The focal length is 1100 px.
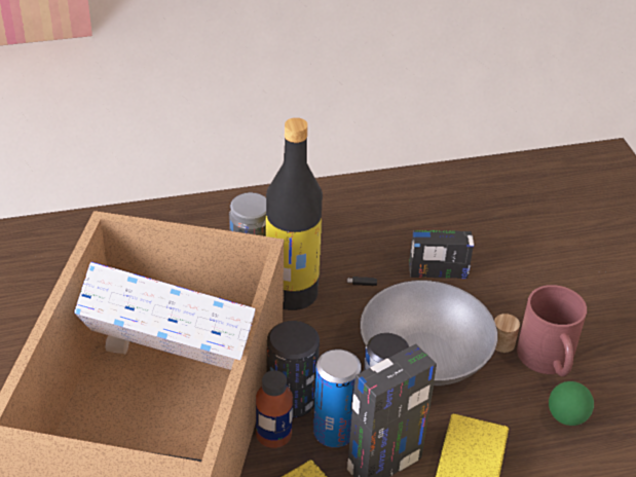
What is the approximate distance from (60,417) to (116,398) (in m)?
0.078

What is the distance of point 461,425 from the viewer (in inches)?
54.71

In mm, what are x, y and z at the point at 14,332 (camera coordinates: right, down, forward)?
(-424, 132, 1523)

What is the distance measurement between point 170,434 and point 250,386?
144 mm

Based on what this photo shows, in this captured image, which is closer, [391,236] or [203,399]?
[203,399]

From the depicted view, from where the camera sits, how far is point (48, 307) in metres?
1.326

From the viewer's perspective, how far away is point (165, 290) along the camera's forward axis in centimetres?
128.4

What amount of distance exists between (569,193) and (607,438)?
19.52 inches

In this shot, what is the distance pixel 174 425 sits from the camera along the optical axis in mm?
1409

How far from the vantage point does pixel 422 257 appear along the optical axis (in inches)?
63.20

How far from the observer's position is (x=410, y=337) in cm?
153.7

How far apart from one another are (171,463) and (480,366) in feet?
1.527

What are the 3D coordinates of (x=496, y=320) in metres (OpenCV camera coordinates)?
(0.246, 0.113, 1.516)

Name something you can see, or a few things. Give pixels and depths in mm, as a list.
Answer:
- box [390,415]: 1275 mm
- mug [547,338]: 1458 mm
- sponge [471,463]: 1346 mm
- cylinder [507,332]: 1501 mm

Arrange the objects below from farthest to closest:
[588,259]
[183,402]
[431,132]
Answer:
[431,132] → [588,259] → [183,402]

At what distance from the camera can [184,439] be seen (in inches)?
54.83

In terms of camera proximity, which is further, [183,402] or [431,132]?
[431,132]

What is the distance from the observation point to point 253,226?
157.0cm
